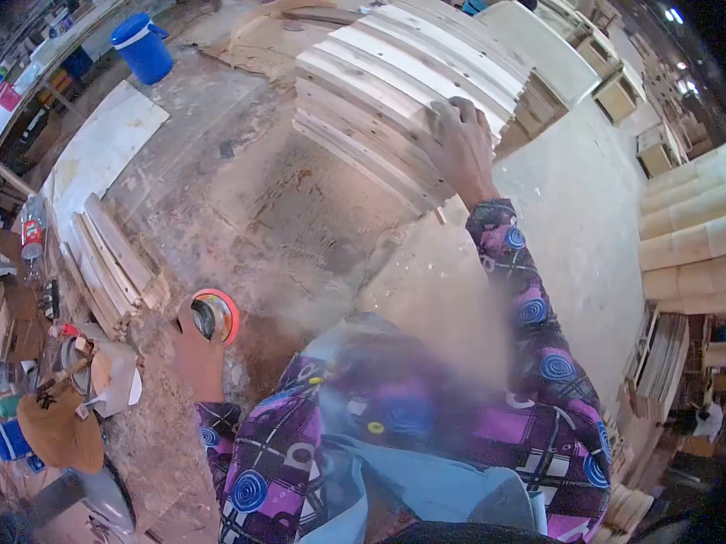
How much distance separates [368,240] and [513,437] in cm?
41.4

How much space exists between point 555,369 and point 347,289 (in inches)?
14.31

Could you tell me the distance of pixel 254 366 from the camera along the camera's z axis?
1.494 feet

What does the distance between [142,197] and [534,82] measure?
191.5 cm

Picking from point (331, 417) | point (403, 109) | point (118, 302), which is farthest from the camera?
point (118, 302)

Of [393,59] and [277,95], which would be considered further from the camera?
[277,95]

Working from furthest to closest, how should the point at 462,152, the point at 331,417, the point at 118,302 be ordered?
1. the point at 118,302
2. the point at 462,152
3. the point at 331,417

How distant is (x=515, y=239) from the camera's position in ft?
1.00

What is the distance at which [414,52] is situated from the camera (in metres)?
0.37

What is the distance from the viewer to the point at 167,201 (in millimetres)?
479

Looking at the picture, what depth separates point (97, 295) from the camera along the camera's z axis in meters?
0.40

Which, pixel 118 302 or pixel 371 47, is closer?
pixel 371 47

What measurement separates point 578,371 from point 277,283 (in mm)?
481

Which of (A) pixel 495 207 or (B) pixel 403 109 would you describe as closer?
(A) pixel 495 207

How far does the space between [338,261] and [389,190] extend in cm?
17.1

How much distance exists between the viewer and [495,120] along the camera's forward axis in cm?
35.7

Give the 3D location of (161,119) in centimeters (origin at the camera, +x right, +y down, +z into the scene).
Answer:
(-50.5, -39.9, 49.0)

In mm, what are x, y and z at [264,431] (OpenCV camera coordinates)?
(-88, 146, 213)

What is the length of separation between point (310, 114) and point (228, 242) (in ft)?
0.95

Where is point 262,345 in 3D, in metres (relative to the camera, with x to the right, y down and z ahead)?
(-0.177, 0.132, 0.460)

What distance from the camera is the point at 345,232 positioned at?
0.51 metres

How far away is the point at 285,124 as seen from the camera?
529mm

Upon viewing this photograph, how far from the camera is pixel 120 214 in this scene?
457 millimetres
